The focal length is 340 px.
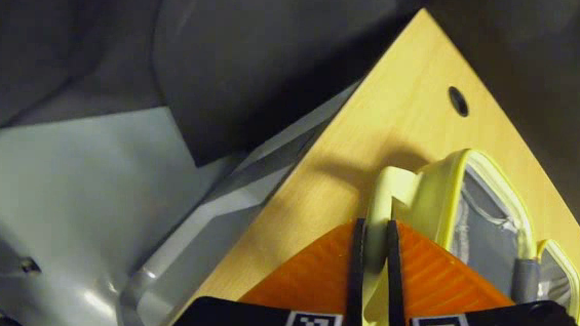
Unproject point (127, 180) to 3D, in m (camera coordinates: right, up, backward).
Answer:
(-0.501, -0.089, -0.930)

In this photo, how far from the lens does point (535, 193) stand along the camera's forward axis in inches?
21.27

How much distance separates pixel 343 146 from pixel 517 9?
0.388 meters

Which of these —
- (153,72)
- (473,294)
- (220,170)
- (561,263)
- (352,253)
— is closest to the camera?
(473,294)

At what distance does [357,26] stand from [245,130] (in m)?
0.463

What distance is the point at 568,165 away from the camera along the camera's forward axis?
53.6cm

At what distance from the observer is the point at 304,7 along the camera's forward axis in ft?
1.843

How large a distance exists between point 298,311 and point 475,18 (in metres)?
0.575

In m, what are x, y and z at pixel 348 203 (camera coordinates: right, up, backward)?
(0.050, -0.042, -0.289)

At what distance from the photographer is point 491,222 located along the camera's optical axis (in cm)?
30.8

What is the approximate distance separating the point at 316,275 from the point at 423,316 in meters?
0.039

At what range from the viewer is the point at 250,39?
63.1 cm

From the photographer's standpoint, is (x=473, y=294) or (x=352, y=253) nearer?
(x=473, y=294)

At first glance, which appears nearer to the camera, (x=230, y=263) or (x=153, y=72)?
(x=230, y=263)

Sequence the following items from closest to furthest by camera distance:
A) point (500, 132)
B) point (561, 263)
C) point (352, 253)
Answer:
point (352, 253)
point (561, 263)
point (500, 132)

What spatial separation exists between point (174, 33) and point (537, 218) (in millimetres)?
857

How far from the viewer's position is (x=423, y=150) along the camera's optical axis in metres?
0.376

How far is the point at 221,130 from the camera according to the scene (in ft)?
3.003

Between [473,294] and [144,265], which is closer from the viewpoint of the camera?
[473,294]

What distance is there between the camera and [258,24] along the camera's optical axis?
59.5cm

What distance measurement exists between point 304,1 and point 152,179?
2.440 feet

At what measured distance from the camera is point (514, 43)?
420 millimetres

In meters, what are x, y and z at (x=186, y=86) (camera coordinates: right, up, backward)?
(-0.259, 0.193, -0.755)
